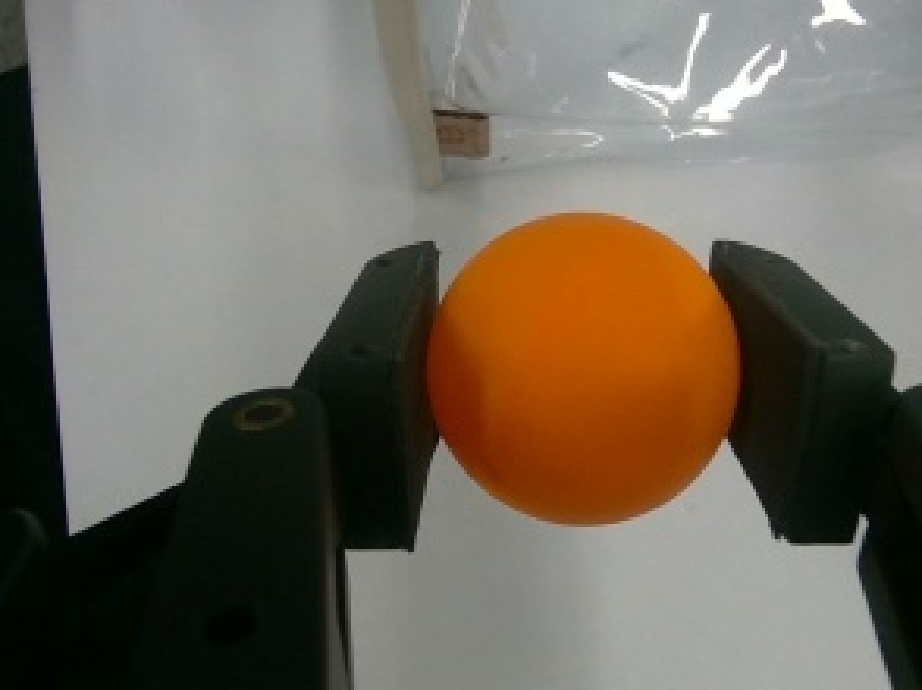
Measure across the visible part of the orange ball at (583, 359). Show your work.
True size ≈ 4.1 cm
Edges: (583, 214), (583, 522)
Apparent size = 522 − 214 = 308 px
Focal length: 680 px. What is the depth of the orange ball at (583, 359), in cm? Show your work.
Depth = focal length × true size / apparent size = 680 × 4.1 / 308 = 9.1 cm
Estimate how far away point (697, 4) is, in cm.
25.9
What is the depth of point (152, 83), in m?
0.28
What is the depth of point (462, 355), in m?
0.09
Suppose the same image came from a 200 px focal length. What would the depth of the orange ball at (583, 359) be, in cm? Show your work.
Depth = focal length × true size / apparent size = 200 × 4.1 / 308 = 2.7 cm
